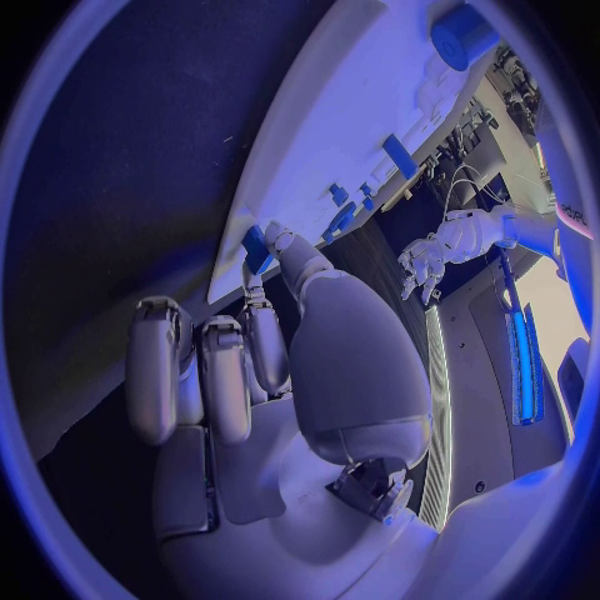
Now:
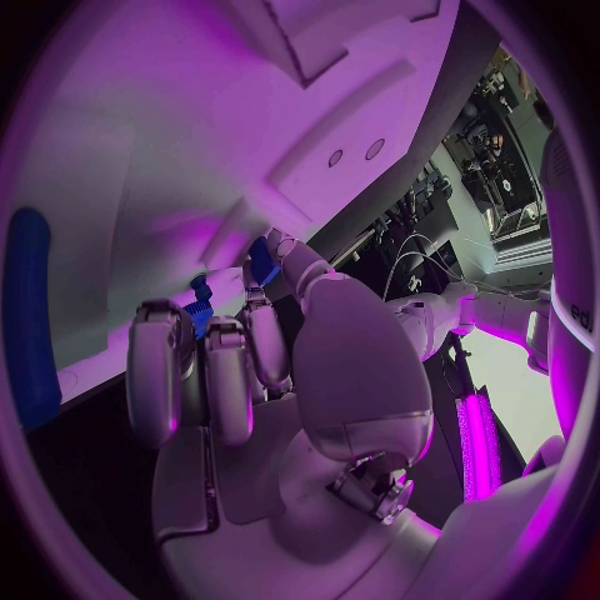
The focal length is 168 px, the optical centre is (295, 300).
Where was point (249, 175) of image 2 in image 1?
[401, 138]
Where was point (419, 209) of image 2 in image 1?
[466, 142]
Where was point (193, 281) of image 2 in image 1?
[363, 185]
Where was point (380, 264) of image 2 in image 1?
[433, 201]
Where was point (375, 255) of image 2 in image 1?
[427, 192]
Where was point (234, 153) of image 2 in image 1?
[402, 132]
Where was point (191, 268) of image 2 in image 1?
[368, 176]
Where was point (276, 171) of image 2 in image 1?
[406, 137]
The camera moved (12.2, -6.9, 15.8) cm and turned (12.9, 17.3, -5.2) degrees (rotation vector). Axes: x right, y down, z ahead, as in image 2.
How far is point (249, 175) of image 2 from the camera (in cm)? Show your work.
Same point in image 1: (401, 138)
Lens distortion: too large to triangulate
Depth by eye ≈ 7.8 cm
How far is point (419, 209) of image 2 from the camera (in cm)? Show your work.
Same point in image 1: (466, 142)
Lens distortion: too large to triangulate
Depth by eye ≈ 113.5 cm
